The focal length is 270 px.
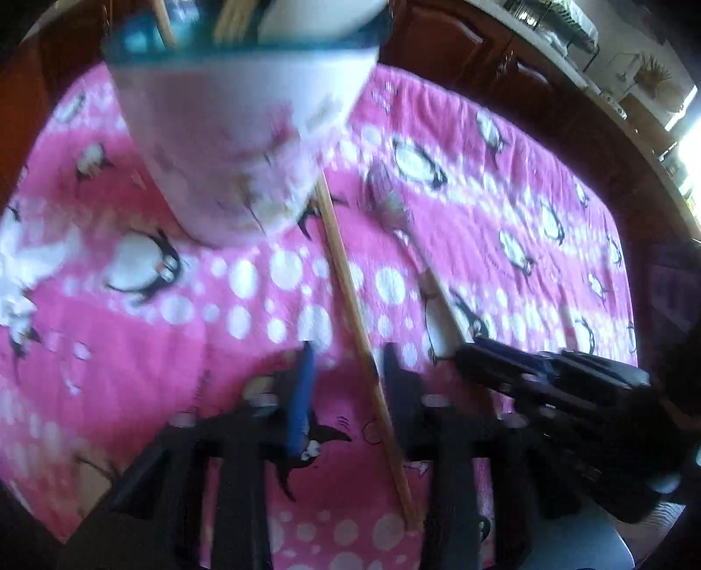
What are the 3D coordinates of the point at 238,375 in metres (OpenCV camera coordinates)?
(-0.051, 0.041, 0.114)

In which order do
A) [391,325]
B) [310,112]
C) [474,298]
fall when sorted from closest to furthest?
[310,112], [391,325], [474,298]

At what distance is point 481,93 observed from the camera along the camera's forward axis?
64.4cm

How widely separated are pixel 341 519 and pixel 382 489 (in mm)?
26

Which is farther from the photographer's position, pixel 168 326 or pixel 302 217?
pixel 302 217

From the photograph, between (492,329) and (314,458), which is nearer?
(314,458)

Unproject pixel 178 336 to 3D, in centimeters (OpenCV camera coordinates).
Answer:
(-8.2, 2.4, 11.2)

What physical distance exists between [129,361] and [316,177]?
0.136 meters

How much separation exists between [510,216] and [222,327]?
26.9 cm

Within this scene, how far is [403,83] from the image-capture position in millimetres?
204

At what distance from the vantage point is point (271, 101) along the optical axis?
6.3 centimetres

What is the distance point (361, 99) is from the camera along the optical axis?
0.203 meters

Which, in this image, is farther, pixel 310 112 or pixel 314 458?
pixel 314 458

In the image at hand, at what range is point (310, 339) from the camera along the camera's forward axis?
13.2 centimetres

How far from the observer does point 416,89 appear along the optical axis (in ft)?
0.678

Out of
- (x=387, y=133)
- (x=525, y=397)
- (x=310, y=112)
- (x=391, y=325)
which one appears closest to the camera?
(x=310, y=112)

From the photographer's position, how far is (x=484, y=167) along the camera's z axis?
23.6 cm

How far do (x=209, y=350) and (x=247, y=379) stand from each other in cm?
2.3

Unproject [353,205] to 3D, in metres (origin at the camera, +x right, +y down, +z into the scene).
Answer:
(0.004, -0.055, 0.177)

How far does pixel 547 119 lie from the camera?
679 millimetres

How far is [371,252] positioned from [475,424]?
116mm

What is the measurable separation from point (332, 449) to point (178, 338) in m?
0.091

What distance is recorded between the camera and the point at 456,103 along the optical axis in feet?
0.710
